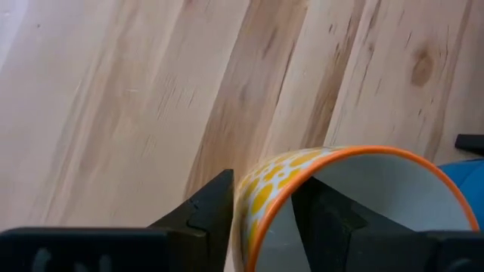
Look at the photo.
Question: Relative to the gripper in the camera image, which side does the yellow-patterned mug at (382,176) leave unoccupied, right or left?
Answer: left

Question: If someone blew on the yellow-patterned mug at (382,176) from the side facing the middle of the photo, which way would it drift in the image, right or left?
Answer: right

